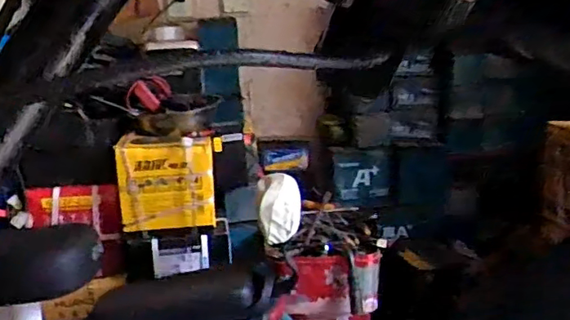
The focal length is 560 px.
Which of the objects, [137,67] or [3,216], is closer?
[3,216]

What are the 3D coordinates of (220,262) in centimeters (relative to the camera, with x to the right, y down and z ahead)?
(-13.9, 22.2, 120.9)

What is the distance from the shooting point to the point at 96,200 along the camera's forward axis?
1.191 m

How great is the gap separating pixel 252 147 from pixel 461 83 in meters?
0.583

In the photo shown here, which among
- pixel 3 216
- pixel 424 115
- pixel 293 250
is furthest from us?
pixel 424 115

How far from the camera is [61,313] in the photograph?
1198mm

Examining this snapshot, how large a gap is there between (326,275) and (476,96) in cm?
64.3

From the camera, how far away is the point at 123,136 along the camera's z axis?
123.9 cm

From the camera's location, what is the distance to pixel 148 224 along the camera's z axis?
3.835ft

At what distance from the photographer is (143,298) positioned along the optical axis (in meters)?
1.011

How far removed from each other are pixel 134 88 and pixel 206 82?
0.283 m

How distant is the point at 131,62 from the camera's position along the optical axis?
1.379 meters

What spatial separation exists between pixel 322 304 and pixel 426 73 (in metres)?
0.745

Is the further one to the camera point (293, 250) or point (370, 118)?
point (370, 118)

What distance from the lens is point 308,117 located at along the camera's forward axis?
1.678m

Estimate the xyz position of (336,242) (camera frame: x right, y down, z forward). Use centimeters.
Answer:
(11.7, 18.7, 126.4)

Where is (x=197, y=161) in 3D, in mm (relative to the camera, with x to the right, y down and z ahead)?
(-183, 3, 1165)

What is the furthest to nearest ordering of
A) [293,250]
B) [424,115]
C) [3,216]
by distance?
[424,115], [293,250], [3,216]

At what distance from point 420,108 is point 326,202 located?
1.265 feet

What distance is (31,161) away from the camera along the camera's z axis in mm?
1180

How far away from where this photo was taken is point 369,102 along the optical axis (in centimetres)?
156.6

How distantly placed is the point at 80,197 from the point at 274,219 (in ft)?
1.636

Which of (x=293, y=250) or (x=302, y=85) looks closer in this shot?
(x=293, y=250)
